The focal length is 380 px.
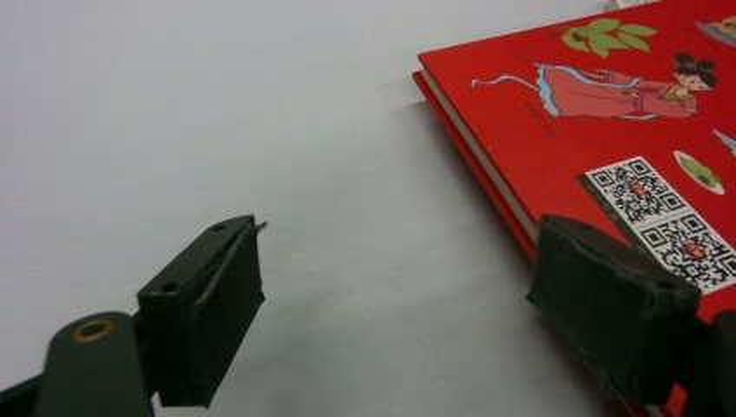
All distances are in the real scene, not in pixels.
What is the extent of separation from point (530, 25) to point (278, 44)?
13.4 centimetres

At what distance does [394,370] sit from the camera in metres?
0.111

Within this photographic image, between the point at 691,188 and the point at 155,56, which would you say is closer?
the point at 691,188

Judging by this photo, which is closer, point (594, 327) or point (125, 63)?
point (594, 327)

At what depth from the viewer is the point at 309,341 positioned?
0.115 meters

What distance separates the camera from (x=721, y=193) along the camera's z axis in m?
0.111

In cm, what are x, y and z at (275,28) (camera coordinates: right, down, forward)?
(-4.9, -9.5, 19.7)

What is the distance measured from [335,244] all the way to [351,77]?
87 millimetres

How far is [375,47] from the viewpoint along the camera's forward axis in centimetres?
18.9

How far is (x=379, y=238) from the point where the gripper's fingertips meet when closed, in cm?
2.1

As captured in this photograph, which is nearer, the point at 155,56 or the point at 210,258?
the point at 210,258

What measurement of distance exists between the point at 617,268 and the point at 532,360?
5.8 cm

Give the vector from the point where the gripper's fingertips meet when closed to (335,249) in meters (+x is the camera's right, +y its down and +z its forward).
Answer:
(-0.021, 0.007, 0.017)

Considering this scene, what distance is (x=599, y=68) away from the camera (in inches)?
5.64

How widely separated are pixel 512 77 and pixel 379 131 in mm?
56

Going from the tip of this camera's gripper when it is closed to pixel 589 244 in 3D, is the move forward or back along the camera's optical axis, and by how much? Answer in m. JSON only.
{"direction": "back", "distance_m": 0.039}

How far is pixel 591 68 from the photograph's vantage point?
0.470 ft

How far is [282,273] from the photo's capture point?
12.6 cm

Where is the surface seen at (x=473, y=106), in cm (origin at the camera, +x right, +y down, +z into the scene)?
(3.7, -3.6, 13.3)

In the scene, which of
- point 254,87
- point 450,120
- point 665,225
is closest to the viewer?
point 665,225

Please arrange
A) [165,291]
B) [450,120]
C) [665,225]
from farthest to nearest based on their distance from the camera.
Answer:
[450,120] > [665,225] > [165,291]

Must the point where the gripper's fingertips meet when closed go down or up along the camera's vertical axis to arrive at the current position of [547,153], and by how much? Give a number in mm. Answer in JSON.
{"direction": "up", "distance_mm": 25}

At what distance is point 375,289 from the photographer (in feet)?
0.406

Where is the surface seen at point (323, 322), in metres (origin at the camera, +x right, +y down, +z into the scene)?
(-0.014, 0.035, 0.118)

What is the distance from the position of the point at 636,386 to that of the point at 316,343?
0.263ft

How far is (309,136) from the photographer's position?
158mm

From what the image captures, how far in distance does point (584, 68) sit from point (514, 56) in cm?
2.6
